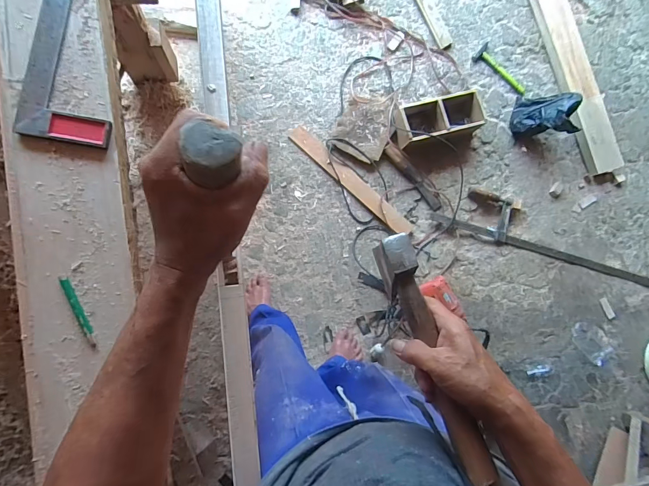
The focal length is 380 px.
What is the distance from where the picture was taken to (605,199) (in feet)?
4.695

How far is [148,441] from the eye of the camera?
0.925ft

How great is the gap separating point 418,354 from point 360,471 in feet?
0.421

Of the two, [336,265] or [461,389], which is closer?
[461,389]

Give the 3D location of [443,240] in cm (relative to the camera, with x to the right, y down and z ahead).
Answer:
(41.6, -0.8, 133.2)

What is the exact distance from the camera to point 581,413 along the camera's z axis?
4.403 ft

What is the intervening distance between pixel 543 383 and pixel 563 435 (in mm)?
197

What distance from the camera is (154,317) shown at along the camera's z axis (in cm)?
27.9

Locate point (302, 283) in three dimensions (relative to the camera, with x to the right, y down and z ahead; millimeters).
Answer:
(-72, 133, 1262)

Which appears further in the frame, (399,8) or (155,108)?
(399,8)

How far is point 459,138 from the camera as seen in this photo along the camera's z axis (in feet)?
4.240

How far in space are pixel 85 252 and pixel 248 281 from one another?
2.279ft

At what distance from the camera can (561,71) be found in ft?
4.690

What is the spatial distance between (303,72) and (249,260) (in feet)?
2.233

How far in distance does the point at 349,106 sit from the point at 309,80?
168 mm

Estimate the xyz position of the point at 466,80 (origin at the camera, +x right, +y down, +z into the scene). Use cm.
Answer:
(52.2, -59.7, 139.9)

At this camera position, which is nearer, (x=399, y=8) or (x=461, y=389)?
(x=461, y=389)

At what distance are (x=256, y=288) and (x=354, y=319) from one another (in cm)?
34.0

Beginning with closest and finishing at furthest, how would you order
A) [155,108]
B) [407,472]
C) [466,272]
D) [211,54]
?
[407,472], [211,54], [155,108], [466,272]

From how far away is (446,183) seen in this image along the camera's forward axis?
134.0cm

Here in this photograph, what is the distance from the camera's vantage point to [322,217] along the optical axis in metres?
1.289

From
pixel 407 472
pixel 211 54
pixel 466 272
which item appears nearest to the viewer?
pixel 407 472

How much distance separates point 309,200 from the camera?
1.290 meters
